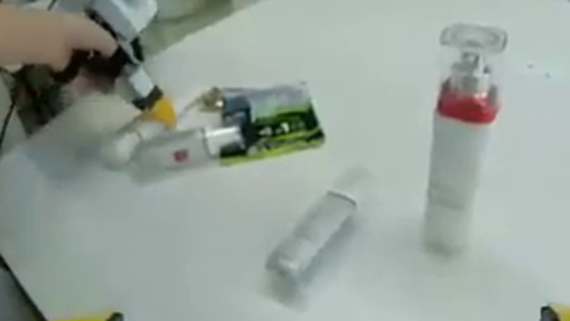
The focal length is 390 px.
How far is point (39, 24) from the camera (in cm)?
28.3
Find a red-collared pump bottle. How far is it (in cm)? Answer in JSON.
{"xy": [468, 90], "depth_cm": 21.7}
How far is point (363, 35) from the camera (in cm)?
68.4
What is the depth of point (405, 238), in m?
0.305
